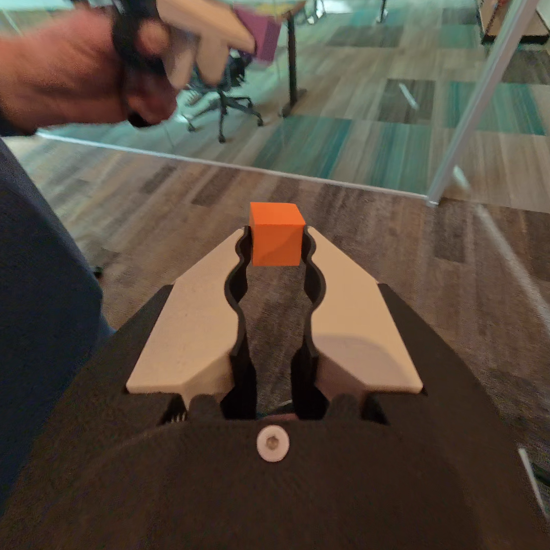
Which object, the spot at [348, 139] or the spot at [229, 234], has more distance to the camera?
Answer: spot at [348, 139]
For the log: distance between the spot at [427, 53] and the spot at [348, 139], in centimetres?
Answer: 207
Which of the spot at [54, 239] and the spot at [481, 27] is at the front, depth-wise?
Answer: spot at [54, 239]
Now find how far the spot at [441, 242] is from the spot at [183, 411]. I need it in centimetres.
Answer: 167
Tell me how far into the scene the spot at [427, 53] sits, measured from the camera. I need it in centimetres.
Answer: 293
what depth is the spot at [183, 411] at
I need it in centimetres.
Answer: 7
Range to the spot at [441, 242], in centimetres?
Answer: 145
